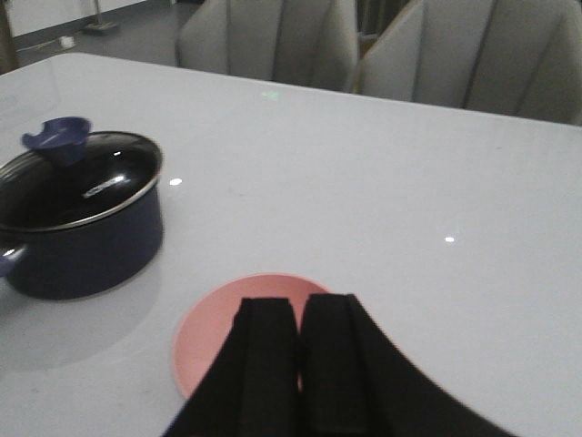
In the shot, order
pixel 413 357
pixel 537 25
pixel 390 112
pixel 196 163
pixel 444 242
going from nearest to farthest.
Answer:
pixel 413 357 → pixel 444 242 → pixel 196 163 → pixel 390 112 → pixel 537 25

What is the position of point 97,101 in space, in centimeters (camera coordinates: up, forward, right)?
(20.1, 85.1, -36.0)

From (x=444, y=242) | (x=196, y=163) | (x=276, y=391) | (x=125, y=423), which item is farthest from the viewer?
(x=196, y=163)

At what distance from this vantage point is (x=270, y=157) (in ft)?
2.206

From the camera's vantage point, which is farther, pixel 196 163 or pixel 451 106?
pixel 451 106

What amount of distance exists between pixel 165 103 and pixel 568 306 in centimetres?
71.3

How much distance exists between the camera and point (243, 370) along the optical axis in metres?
0.082

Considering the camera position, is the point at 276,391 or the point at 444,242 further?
the point at 444,242

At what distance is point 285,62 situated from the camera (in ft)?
3.937

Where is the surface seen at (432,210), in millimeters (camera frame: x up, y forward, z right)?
(-3, 559, 179)

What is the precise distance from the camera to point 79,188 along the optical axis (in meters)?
0.419

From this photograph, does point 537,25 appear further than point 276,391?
Yes

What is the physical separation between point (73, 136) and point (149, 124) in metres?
0.352

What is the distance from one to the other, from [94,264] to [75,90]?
2.005ft

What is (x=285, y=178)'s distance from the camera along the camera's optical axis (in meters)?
0.622

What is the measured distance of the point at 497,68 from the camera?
3.317 ft

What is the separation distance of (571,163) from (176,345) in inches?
24.18

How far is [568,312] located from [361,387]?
431 mm

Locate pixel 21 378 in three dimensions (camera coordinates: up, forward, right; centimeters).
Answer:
(-13.7, 36.3, -21.5)

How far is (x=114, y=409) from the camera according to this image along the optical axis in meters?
0.342

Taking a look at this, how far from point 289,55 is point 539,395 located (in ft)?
3.339

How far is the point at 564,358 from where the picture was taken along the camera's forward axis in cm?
38.3

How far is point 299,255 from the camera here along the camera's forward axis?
0.488m
